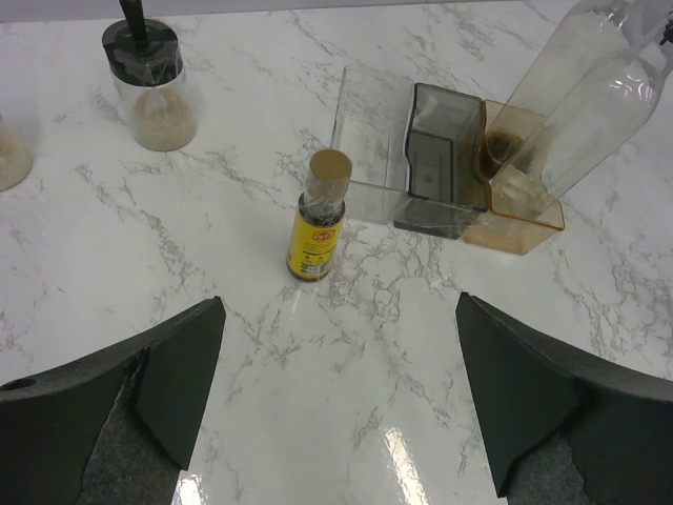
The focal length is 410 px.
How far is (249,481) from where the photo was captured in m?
0.314

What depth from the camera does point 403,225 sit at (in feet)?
1.433

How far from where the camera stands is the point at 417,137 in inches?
20.09

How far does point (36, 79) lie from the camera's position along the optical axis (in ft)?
1.478

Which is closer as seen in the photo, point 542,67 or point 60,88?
point 542,67

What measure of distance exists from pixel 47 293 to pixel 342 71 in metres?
0.422

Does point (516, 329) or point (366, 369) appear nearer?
point (516, 329)

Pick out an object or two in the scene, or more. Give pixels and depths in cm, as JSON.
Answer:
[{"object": "tray", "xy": [526, 226], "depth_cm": 40.1}]

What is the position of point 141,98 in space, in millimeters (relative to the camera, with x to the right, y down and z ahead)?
(-183, -142, 372)

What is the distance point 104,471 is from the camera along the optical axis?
0.251 feet

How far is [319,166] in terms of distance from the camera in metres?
0.272

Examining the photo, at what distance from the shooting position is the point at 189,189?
421 mm

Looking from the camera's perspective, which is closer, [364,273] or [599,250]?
[364,273]

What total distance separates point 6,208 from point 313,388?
0.328m

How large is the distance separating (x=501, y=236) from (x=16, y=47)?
0.579m

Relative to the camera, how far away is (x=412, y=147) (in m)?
0.501

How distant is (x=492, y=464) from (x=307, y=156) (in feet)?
1.314

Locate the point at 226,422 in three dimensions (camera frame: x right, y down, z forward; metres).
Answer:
(-0.093, 0.135, 0.330)
